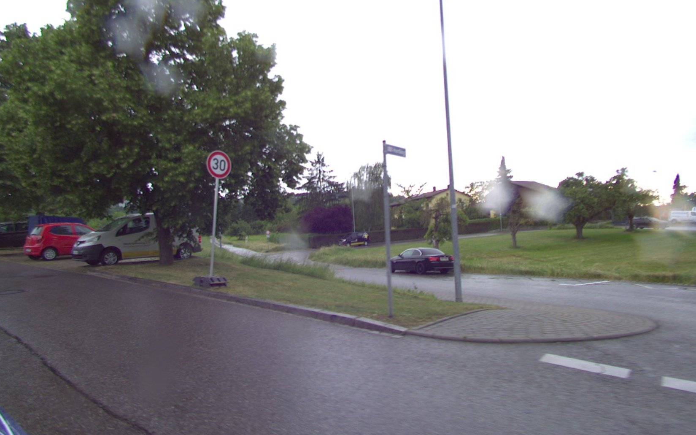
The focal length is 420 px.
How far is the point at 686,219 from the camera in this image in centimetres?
6578

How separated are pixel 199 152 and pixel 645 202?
153 ft

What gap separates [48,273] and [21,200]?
7.92 metres

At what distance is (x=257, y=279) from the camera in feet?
35.4

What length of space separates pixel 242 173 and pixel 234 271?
3.32 metres

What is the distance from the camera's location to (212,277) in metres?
11.3

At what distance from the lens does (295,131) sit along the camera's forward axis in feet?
42.5

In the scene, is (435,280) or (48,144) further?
(435,280)

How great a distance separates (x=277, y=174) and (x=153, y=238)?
20.0ft

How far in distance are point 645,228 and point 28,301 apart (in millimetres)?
63589

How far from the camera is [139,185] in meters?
10.9

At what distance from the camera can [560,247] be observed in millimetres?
41460

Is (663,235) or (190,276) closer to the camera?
(190,276)

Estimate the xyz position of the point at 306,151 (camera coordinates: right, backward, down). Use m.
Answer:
(-1.43, -14.24, -2.18)

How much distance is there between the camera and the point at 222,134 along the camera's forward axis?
1323 centimetres

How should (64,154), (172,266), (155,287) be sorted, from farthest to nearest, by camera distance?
(172,266)
(64,154)
(155,287)

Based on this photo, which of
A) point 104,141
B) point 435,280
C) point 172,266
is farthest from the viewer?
point 435,280

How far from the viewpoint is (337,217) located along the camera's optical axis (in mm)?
58833

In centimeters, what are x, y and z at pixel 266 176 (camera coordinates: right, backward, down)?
(-239, -1229, -116)

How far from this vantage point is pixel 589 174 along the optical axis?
4628cm

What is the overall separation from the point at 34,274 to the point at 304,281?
366 inches

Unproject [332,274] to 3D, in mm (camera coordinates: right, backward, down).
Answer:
(-491, -12685, 1661)

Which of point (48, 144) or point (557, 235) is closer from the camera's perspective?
point (48, 144)
